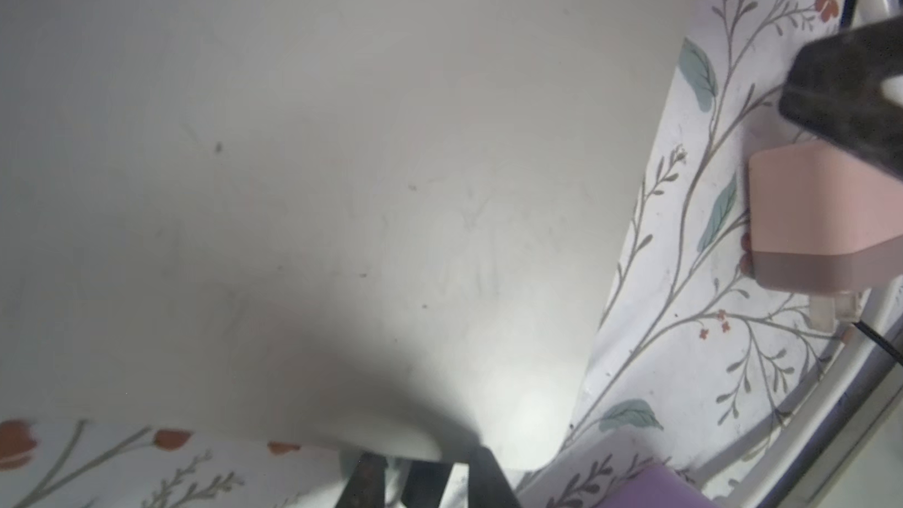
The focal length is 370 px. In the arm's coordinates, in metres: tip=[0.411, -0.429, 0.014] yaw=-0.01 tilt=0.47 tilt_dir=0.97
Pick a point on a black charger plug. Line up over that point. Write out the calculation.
Black charger plug: pixel (425, 488)
Where the gripper would land: (436, 466)
Gap right in the picture ≈ -0.003 m
Gap up in the picture ≈ -0.004 m
Picture right, in the arm's axes = (cos(yaw), sin(yaw)) = (cos(-0.01), sin(-0.01)) = (1.000, -0.010)
Picture up, in the arm's axes = (-sin(yaw), cos(yaw)) = (0.010, 1.000)
Move = gap right × picture right + gap up × picture up = -0.003 × (1.000, -0.010) + (-0.004) × (0.010, 1.000) = (-0.003, -0.004) m
Goal = tip + move = (0.411, -0.429) + (-0.003, -0.004) = (0.408, -0.433) m
Length of the move = √((-0.003)² + (-0.004)²) = 0.005 m
Lined up to begin with (within 0.02 m)? 0.005 < 0.02, so yes
